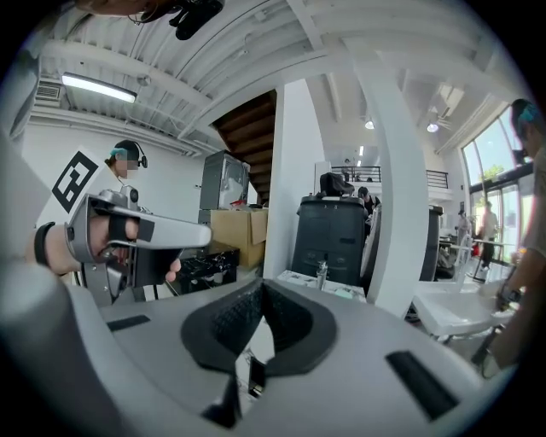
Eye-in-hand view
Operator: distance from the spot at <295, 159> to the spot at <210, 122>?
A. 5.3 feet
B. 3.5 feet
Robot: A
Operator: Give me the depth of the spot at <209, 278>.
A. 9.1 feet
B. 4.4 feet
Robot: B
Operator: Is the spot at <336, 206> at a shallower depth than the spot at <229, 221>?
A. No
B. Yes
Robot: B
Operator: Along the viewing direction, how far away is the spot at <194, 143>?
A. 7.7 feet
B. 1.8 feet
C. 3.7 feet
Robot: A
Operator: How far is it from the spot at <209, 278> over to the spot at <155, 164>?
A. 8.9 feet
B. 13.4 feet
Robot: A
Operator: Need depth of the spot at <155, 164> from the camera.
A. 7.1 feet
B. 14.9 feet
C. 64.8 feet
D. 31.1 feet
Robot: A
